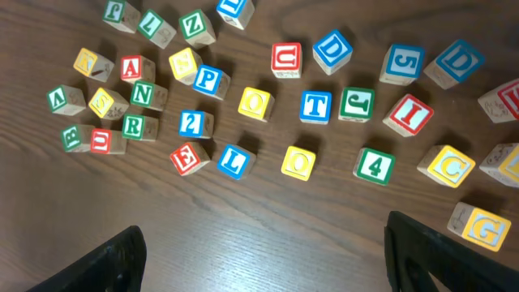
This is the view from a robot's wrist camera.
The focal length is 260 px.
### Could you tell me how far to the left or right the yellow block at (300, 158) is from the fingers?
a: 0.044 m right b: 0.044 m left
a

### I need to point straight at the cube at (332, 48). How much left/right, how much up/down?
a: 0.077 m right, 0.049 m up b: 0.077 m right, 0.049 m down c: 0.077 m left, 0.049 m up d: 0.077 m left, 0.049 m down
a

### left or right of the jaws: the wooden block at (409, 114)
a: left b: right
b

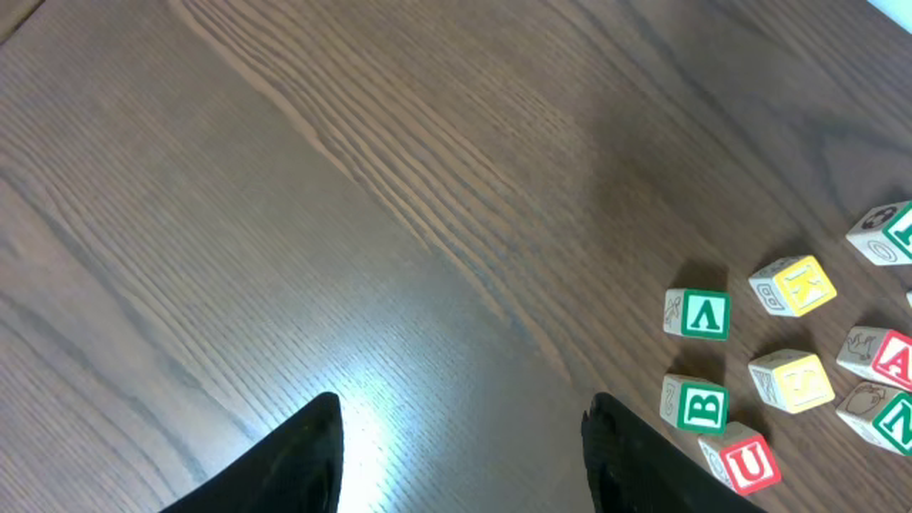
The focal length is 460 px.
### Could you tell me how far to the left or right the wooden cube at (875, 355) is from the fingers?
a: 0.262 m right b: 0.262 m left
a

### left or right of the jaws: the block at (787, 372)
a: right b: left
a

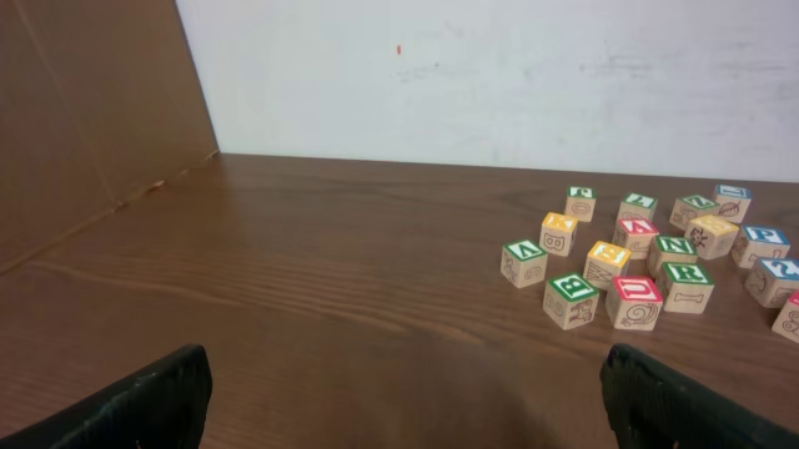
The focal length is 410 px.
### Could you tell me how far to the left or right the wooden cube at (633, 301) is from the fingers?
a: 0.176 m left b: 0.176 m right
b

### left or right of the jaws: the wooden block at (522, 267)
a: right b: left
a

